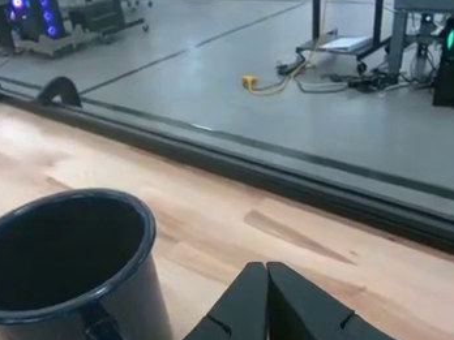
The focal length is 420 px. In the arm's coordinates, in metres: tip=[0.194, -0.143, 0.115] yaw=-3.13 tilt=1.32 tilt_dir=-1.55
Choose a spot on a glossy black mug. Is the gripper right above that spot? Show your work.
Glossy black mug: pixel (67, 278)
Where the gripper would land: below the picture
Offset right in the picture: about -0.118 m
Offset up in the picture: about 0.115 m
Picture right, in the arm's axes = (cos(yaw), sin(yaw)) = (cos(-3.13), sin(-3.13)) = (-1.000, -0.012)
Picture up, in the arm's axes = (-sin(yaw), cos(yaw)) = (0.012, -1.000)
Move = offset right * picture right + offset up * picture up = -0.118 * (-1.000, -0.012) + 0.115 * (0.012, -1.000) = (0.119, -0.114) m
Goal = tip + move = (0.194, -0.143) + (0.119, -0.114) = (0.313, -0.257) m
Distance to move = sqrt(0.119^2 + (-0.114)^2) = 0.165 m
Lined up (within 0.02 m)? 0.165 >= 0.02, so no
